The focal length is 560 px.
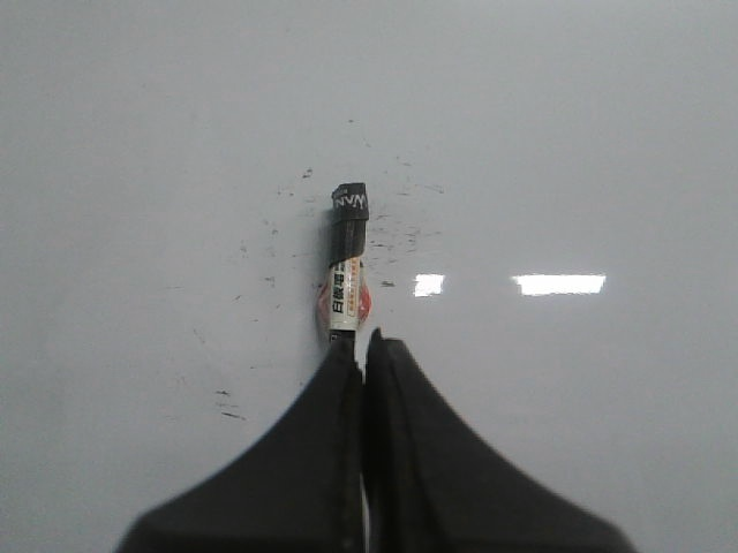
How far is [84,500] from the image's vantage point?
1.089 feet

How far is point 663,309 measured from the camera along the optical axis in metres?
0.329

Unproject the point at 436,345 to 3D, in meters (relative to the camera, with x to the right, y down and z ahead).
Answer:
(0.039, 0.055, 0.331)

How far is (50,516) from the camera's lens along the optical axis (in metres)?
0.333

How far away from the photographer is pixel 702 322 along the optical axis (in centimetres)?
32.7

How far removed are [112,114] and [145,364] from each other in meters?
0.151

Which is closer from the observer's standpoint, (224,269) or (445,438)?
(445,438)

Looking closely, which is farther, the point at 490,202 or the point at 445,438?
the point at 490,202

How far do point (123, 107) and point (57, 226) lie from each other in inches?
3.18

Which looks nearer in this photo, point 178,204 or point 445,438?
point 445,438

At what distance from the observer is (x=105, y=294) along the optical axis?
1.090 ft

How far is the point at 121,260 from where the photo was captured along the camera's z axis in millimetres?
334

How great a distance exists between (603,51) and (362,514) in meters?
0.346

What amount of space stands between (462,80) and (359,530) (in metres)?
0.318

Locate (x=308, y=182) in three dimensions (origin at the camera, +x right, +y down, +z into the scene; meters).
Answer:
(-0.037, -0.041, 0.339)

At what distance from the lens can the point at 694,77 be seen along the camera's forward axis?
13.49 inches

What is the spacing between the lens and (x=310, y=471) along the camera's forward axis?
6.7cm

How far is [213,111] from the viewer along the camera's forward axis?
343 mm

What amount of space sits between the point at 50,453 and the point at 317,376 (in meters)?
0.308

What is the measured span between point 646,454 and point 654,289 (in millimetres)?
93

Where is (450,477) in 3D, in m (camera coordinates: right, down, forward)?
(0.010, 0.027, 0.067)
